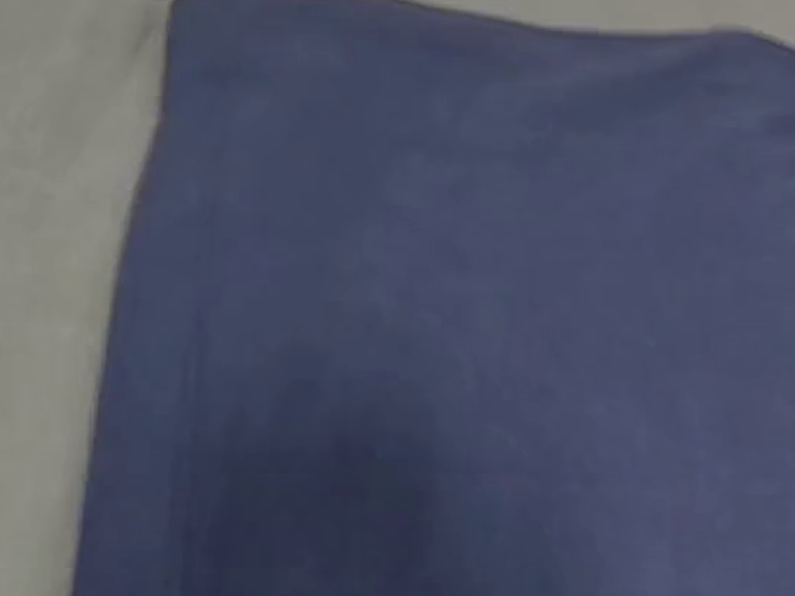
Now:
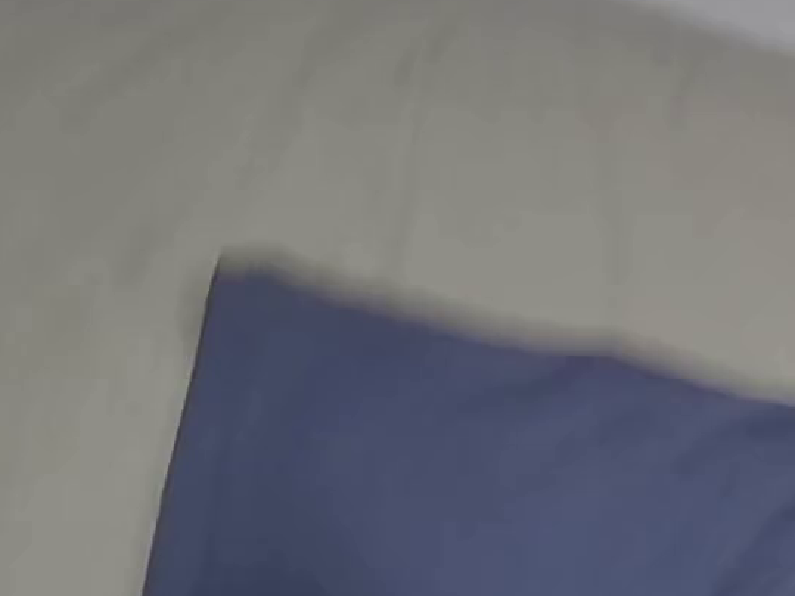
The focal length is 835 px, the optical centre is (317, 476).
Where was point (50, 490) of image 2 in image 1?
out of view
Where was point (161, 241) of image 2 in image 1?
out of view
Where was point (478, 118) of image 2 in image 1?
out of view
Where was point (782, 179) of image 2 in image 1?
out of view
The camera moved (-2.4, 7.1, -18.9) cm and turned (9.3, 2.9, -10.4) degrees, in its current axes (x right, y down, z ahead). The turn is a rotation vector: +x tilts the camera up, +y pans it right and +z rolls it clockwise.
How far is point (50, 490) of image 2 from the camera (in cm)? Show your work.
In image 1: out of view, so can't triangulate
Estimated depth ≈ 27.9 cm
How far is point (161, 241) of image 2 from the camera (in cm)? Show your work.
In image 1: out of view, so can't triangulate
Estimated depth ≈ 36.9 cm
